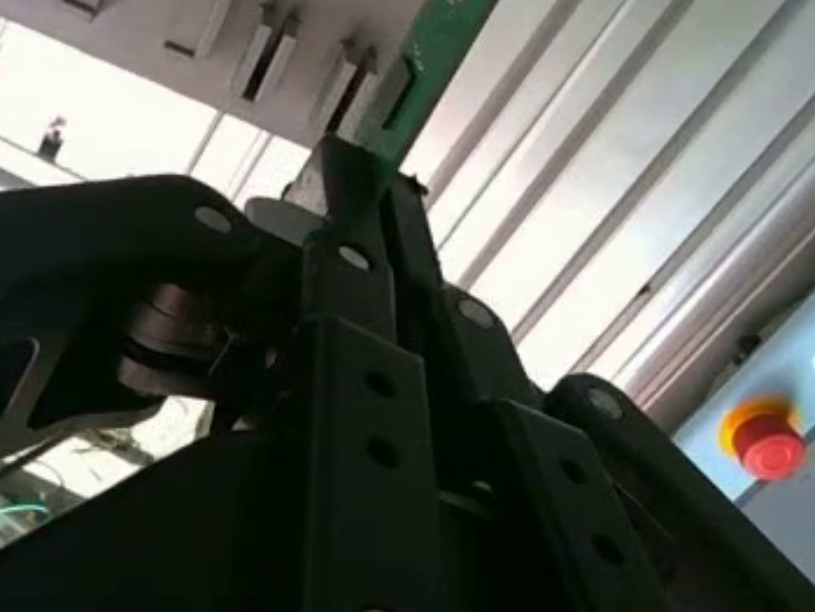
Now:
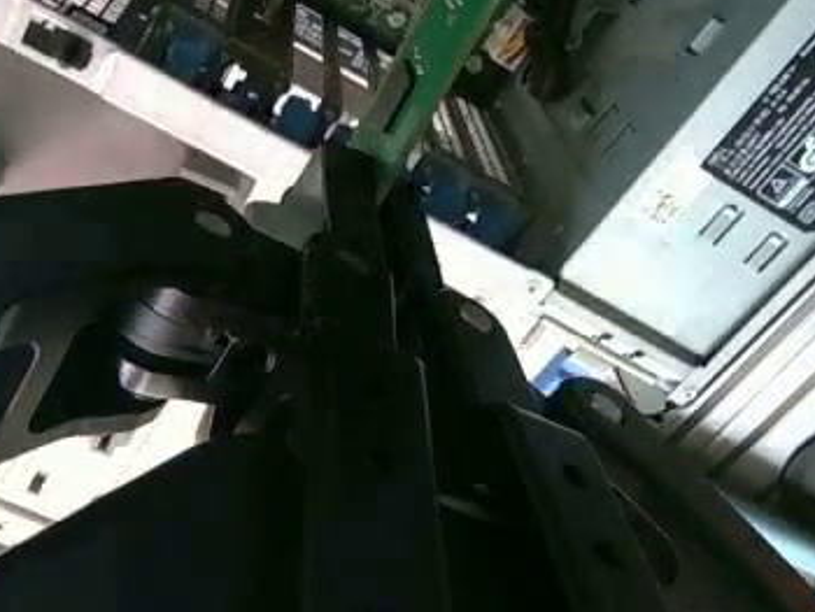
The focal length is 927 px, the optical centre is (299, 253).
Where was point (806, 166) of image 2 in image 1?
out of view
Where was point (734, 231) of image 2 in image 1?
out of view
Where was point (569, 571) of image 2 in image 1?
on the gripper
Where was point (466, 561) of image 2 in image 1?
on the gripper
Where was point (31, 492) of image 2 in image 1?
hidden
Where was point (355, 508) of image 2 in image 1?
on the gripper
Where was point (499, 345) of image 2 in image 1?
on the gripper
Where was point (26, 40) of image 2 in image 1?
out of view
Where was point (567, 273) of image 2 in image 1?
out of view
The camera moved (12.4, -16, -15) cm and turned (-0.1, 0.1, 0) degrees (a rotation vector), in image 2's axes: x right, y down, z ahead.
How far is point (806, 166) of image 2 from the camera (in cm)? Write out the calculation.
Match in image 1: out of view, so can't triangulate
Estimated depth ≈ 28.4 cm
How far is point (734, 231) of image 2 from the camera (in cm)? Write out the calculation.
Match in image 1: out of view, so can't triangulate
Estimated depth ≈ 29.5 cm
